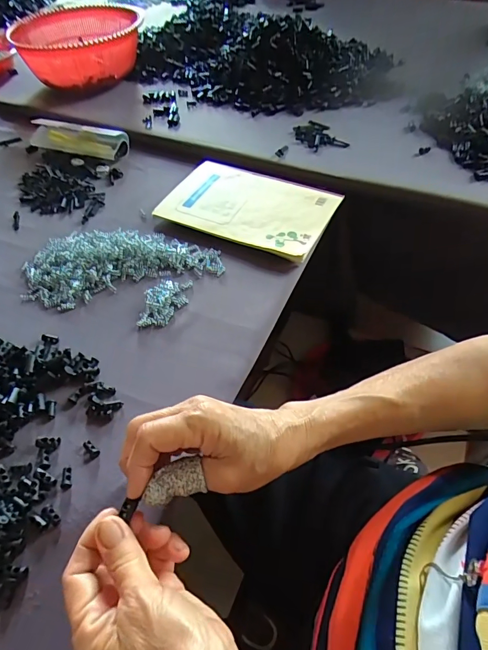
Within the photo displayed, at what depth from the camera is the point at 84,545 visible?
0.778ft

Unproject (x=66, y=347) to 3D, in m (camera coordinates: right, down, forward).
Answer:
(-0.175, 0.023, 0.397)

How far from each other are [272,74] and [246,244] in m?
0.404

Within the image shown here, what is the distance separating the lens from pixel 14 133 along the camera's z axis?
0.703 metres

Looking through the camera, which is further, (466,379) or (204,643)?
(466,379)

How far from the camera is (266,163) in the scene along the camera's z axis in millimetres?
580

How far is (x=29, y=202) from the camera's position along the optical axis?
570mm

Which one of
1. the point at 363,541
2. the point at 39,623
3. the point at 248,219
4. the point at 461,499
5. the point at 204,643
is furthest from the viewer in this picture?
the point at 248,219

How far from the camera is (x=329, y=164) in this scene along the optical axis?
0.565m

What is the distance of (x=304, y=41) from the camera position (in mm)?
721

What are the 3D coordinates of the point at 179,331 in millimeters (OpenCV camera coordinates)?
(-66, 7, 414)

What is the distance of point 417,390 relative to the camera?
0.310 meters

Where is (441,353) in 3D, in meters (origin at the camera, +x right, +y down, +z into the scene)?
(0.163, 0.024, 0.339)

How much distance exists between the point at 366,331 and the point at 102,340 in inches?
23.91

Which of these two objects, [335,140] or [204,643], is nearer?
[204,643]

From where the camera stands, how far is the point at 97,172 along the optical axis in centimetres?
61.3

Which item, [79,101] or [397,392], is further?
[79,101]

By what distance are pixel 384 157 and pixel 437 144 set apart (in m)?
0.099

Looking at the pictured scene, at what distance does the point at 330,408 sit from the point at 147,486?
0.451ft

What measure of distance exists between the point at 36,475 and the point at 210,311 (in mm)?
218

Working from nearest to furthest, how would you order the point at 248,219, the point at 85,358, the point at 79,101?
1. the point at 85,358
2. the point at 248,219
3. the point at 79,101

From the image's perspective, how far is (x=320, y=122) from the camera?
0.658m

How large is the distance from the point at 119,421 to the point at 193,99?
608mm
